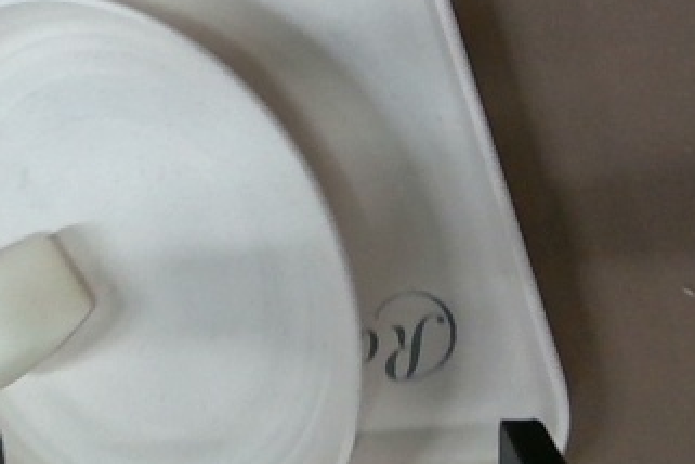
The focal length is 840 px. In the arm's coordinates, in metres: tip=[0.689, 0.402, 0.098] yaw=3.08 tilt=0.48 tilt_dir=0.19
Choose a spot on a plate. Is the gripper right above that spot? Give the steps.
Plate: at (180, 441)
Where the gripper would land: (412, 271)
Error right in the image ≈ -0.083 m
Error up in the image ≈ -0.078 m
Image right, in the arm's axes = (cos(yaw), sin(yaw)) = (cos(3.08), sin(3.08)) = (-0.998, 0.062)
Image up, in the arm's axes = (-sin(yaw), cos(yaw)) = (-0.062, -0.998)
Move = error right × image right + error up × image up = -0.083 × (-0.998, 0.062) + (-0.078) × (-0.062, -0.998) = (0.088, 0.073) m
New position = tip + move = (0.689, 0.402) + (0.088, 0.073) = (0.777, 0.475) m
Length of the move = √(0.088² + 0.073²) = 0.114 m
Lined up (within 0.02 m)? 0.114 ≥ 0.02, so no
